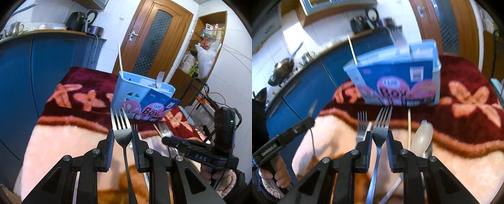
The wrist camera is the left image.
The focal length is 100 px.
Operator: Report the depth value at the spot at pixel (154,117).
Robot: Somewhere near 28.7 cm.
Operator: If I'm looking through this camera, how far away is the spot at pixel (76,124)?
Robot: Roughly 19.5 cm.
Operator: does the wooden door at (154,41) exceed 200 cm in distance from the camera
Robot: No
Operator: Quick one: depth of the spot at pixel (130,62)?
Robot: 140.1 cm, roughly.
Operator: Work out how far the spot at pixel (126,41) is from the white chopstick at (120,57).
Robot: Looks like 129.8 cm.
Operator: Less than 20 cm between the lens and the steel fork at (121,125)?
Robot: Yes
Operator: Work out how far the white chopstick at (120,57) is from the camera's viewpoint.
Robot: Somewhere near 23.6 cm.
Operator: Tell which is farther away: the spot at pixel (73,57) or the spot at pixel (192,86).
Robot: The more distant is the spot at pixel (73,57).
